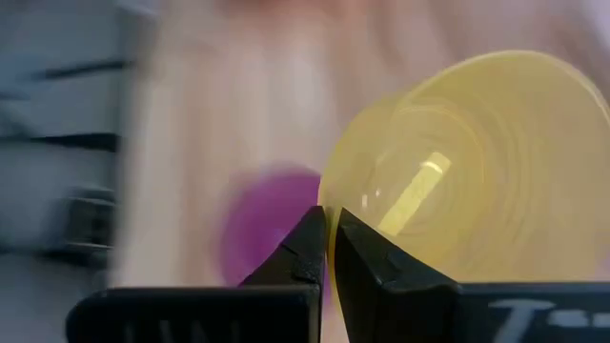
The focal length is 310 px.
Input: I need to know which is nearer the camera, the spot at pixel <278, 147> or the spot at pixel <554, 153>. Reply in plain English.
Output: Of the spot at pixel <278, 147> and the spot at pixel <554, 153>, the shallower in depth is the spot at pixel <554, 153>.
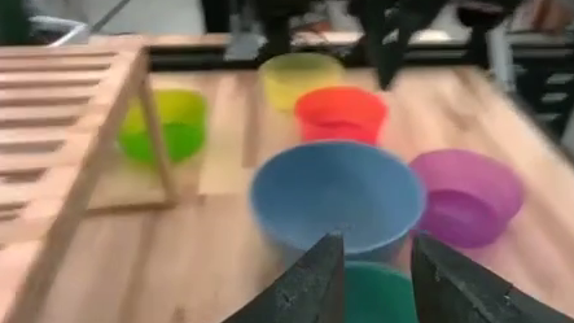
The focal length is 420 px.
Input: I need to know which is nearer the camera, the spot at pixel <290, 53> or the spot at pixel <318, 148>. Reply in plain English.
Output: Of the spot at pixel <290, 53> and the spot at pixel <318, 148>, the shallower in depth is the spot at pixel <318, 148>.
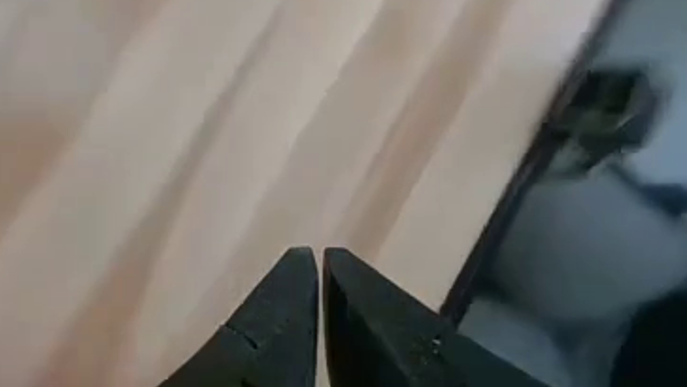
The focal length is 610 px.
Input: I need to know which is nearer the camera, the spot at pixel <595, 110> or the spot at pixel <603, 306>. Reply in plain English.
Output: Of the spot at pixel <595, 110> and the spot at pixel <603, 306>, the shallower in depth is the spot at pixel <595, 110>.
